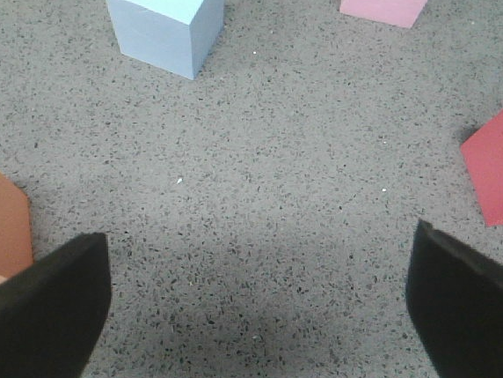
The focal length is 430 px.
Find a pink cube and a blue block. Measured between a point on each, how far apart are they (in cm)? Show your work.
Pink cube: pixel (501, 152), depth ≈ 27.9 cm
Blue block: pixel (165, 11), depth ≈ 27.5 cm
Offset in the image plane ≈ 23.3 cm
Depth offset = 27.9 − 27.5 = 0.4 cm
Total distance = √(offset in the image plane² + depth offset²) = √(23.3² + 0.4²) = 23.3 cm
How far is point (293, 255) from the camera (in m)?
0.278
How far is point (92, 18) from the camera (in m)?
0.342
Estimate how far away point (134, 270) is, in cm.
26.4
